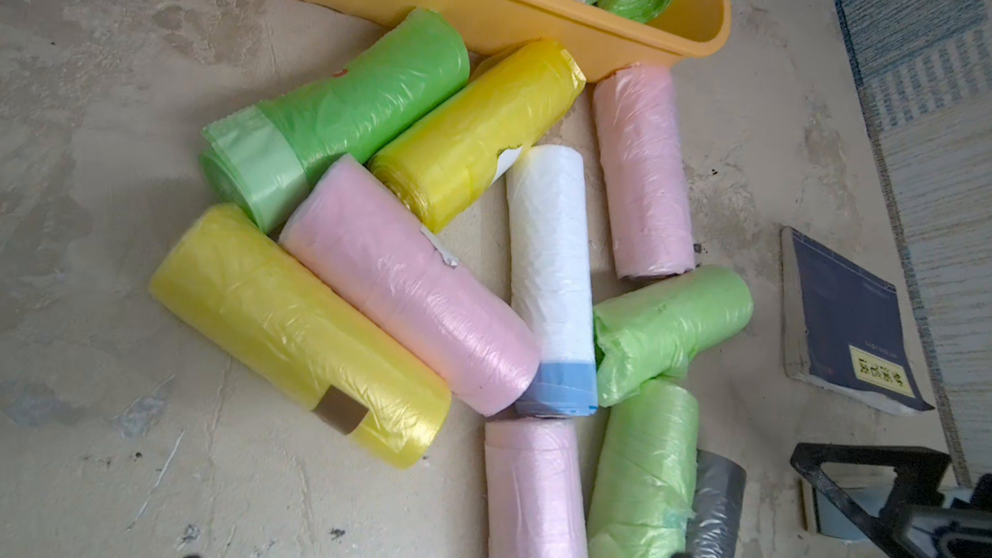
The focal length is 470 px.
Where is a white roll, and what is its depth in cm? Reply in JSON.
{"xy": [545, 178], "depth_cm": 26.6}
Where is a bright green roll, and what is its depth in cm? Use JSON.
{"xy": [647, 455], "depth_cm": 25.8}
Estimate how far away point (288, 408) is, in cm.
21.8
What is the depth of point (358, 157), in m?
0.223
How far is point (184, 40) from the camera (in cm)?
22.5
